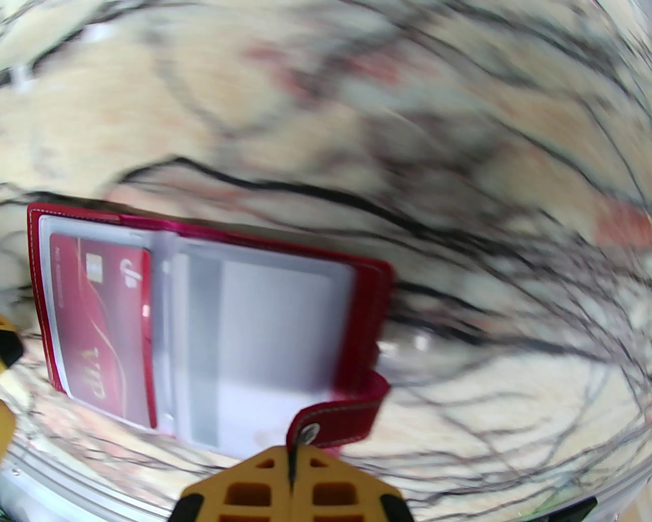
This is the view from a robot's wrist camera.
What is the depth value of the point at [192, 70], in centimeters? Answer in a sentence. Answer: The point at [192, 70] appears at a camera distance of 10.4 centimeters.
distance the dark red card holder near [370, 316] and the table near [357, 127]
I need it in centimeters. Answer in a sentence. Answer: The dark red card holder near [370, 316] and the table near [357, 127] are 6.4 centimeters apart.
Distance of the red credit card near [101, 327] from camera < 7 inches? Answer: yes
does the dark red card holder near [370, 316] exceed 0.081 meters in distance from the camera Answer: yes
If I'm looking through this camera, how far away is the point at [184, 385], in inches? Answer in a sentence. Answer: Looking through the camera, the point at [184, 385] is about 5.1 inches away.
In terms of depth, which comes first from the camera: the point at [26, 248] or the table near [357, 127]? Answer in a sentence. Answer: Between the point at [26, 248] and the table near [357, 127], the one that comes first in depth is the table near [357, 127].
